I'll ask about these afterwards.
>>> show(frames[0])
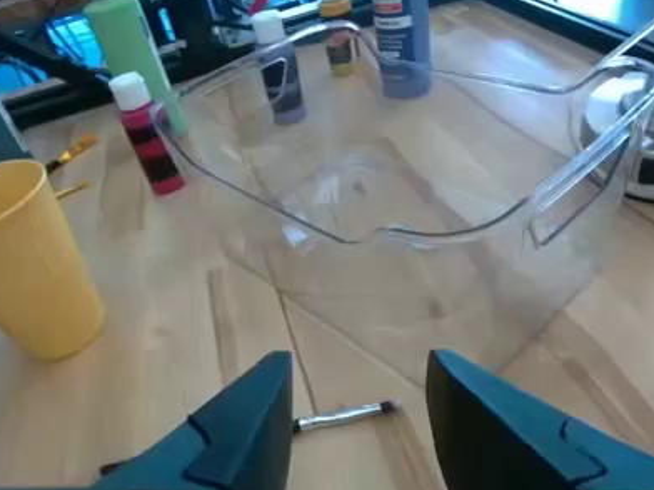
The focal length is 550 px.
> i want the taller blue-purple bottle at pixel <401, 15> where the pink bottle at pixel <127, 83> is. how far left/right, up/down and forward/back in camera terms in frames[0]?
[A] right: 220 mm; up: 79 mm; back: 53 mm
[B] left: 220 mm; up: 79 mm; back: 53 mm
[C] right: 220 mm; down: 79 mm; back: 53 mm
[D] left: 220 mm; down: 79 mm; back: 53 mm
D
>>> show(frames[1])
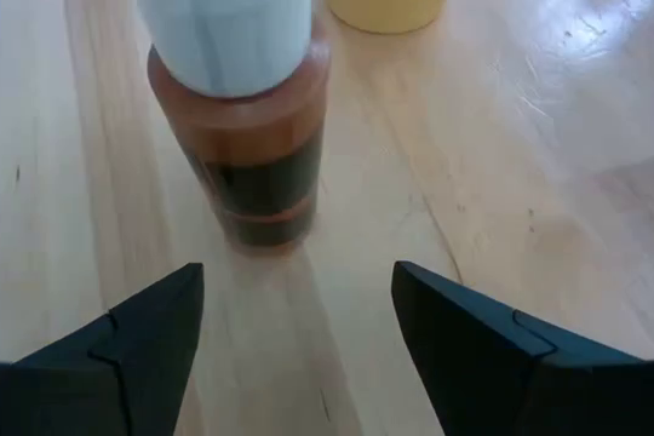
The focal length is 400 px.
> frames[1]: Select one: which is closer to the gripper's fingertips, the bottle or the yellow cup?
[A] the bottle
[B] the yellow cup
A
